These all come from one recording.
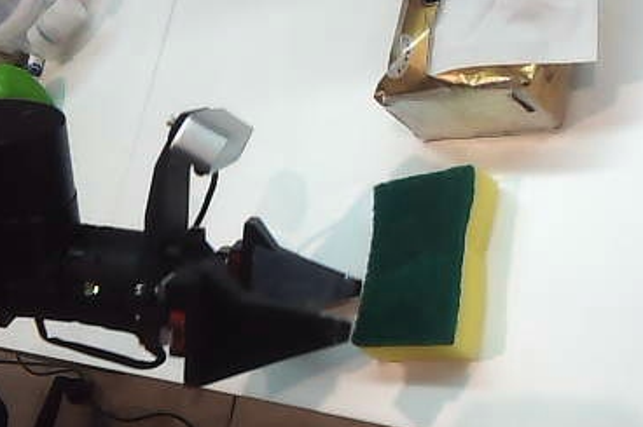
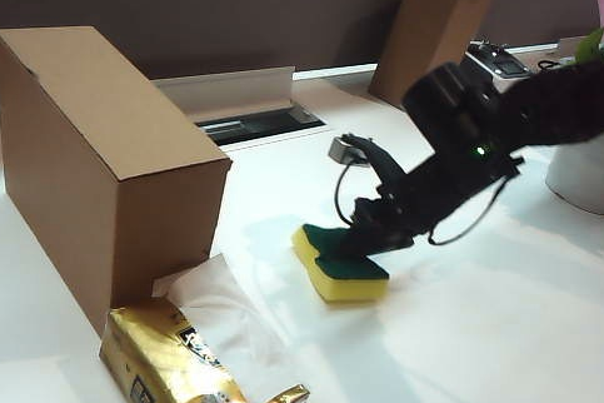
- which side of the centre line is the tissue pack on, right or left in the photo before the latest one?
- Right
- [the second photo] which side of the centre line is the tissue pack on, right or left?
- Left
